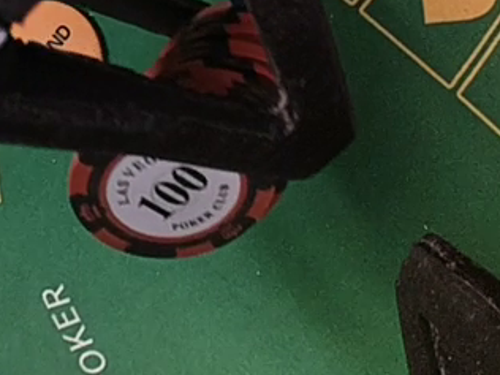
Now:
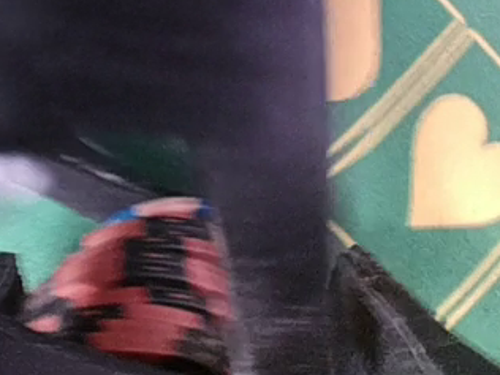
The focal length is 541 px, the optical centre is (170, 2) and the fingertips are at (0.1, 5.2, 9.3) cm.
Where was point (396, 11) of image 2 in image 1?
out of view
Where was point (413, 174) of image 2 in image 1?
out of view
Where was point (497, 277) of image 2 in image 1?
[490, 54]
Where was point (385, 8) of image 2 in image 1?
out of view
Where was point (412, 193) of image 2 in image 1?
[422, 2]
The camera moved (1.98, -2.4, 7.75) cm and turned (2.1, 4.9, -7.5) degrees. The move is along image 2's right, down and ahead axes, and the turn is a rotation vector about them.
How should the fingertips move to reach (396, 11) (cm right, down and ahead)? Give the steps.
In image 1: out of view, so can't triangulate
Estimated depth ≈ 11.6 cm
Right of the camera ≈ 5.2 cm
Down from the camera ≈ 0.2 cm
From the fingertips = (right, down, depth) − fingertips = (5.2, 0.2, 11.6) − (0.1, 5.2, 9.3) = (5.1, -5.0, 2.3) cm
Would the fingertips close on that exact spot? no
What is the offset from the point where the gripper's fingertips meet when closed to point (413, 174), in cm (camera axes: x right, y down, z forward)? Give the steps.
In image 1: out of view, so can't triangulate
Estimated depth ≈ 10.5 cm
Right of the camera ≈ 5.3 cm
Down from the camera ≈ 3.7 cm
From the fingertips = (right, down, depth) − fingertips = (5.3, 3.7, 10.5) − (0.1, 5.2, 9.3) = (5.2, -1.5, 1.2) cm
Would the fingertips close on that exact spot? no
